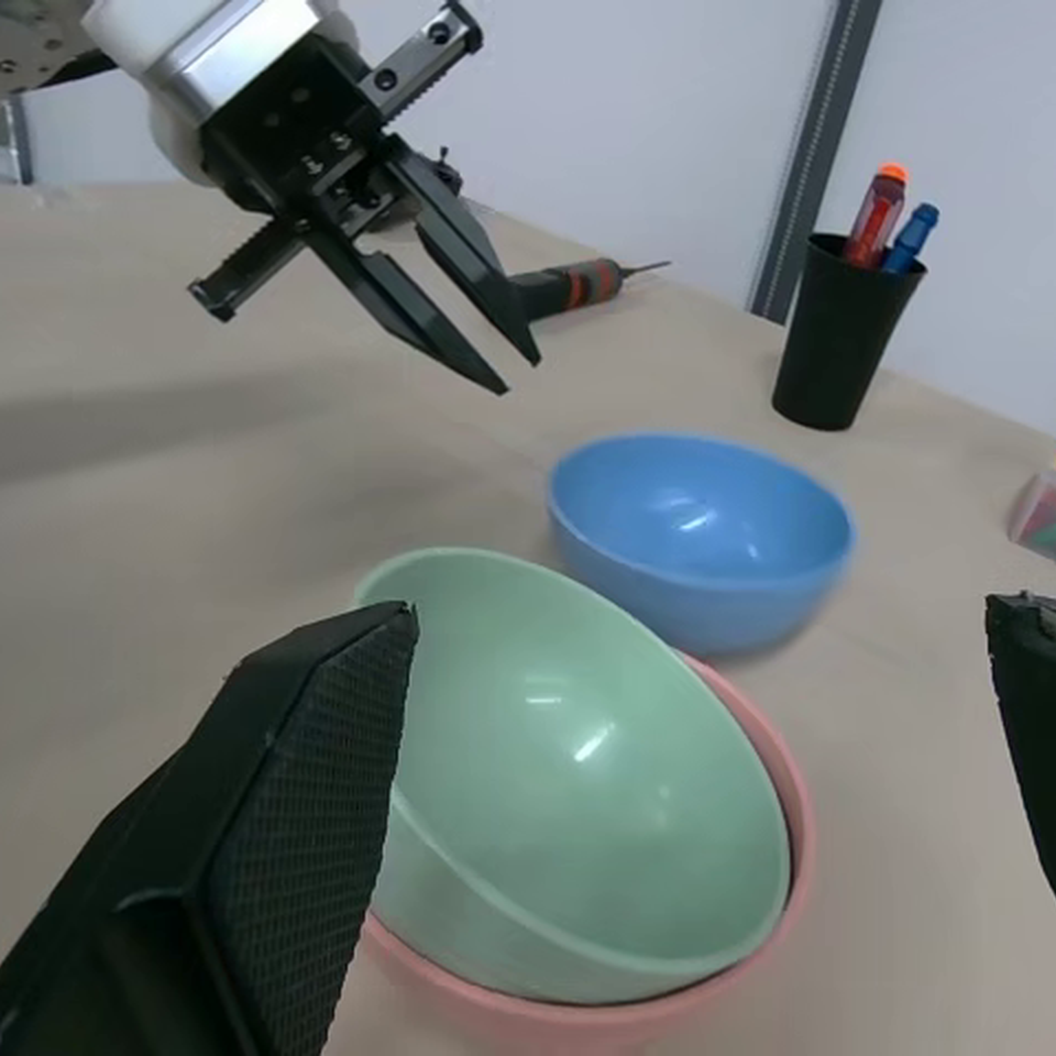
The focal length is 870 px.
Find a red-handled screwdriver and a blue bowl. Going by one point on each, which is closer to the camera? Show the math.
Red-handled screwdriver: at (581, 280), depth ≈ 70.4 cm
Blue bowl: at (702, 542), depth ≈ 42.0 cm
Compare the depths: 42.0 < 70.4
Answer: blue bowl
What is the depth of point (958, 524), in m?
0.532
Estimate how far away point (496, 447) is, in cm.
48.4
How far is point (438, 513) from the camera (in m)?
0.419
